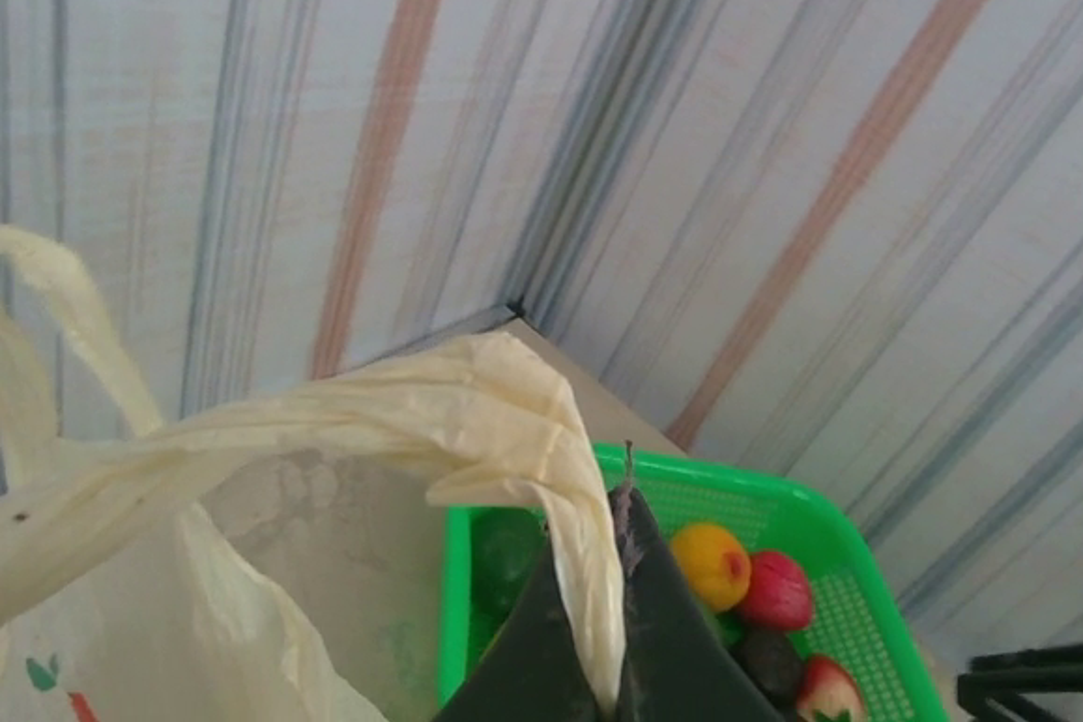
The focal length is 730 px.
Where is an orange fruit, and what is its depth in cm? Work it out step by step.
Position in the image: (713, 560)
Edge pixels: (694, 524), (736, 603)
Span in the image = √((736 − 694)² + (603 − 524)²) = 89 px
Actual span ≈ 6.9 cm
Depth = focal length × actual span ÷ span in the image = 730 × 6.9 ÷ 89 = 56.6 cm
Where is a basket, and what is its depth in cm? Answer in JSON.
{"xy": [857, 629], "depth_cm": 59.9}
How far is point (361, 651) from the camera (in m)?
0.499
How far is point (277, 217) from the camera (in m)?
0.535
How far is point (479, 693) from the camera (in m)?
0.057
